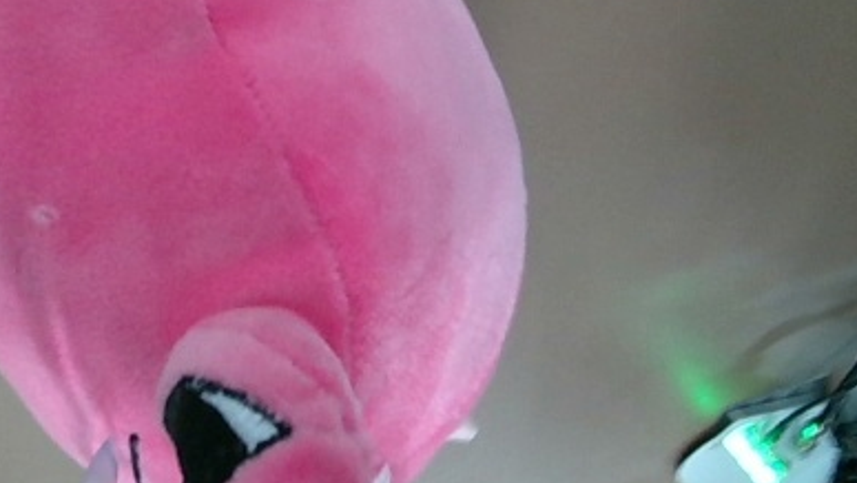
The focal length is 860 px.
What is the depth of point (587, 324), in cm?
88.4
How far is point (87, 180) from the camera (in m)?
0.164
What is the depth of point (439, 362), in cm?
15.9
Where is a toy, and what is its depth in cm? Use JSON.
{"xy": [218, 149], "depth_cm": 16.0}
